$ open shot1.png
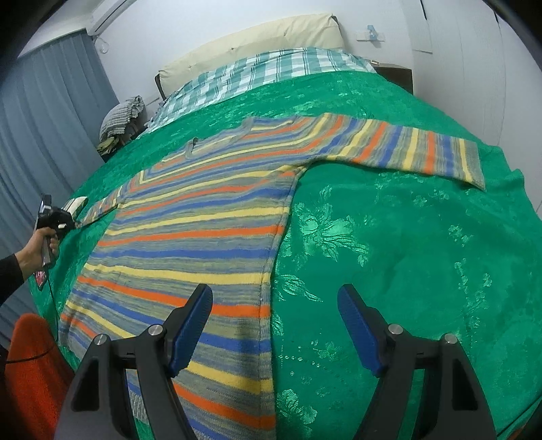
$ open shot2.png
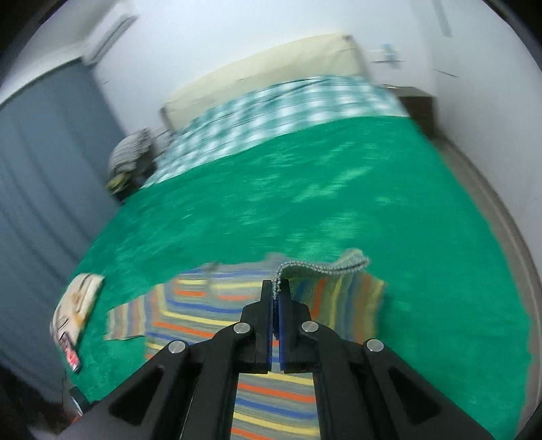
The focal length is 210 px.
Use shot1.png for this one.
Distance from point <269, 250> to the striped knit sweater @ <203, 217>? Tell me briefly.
Somewhere around 108 mm.
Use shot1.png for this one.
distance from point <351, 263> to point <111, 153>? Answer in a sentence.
I get 2548 mm.
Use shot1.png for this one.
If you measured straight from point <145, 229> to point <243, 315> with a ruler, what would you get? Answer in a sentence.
I get 220 mm.
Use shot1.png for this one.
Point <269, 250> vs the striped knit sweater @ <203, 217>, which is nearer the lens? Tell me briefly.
Looks like point <269, 250>.
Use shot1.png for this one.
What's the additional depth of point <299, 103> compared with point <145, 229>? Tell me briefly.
About 191 mm further away.
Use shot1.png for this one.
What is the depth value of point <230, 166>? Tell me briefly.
314 mm.
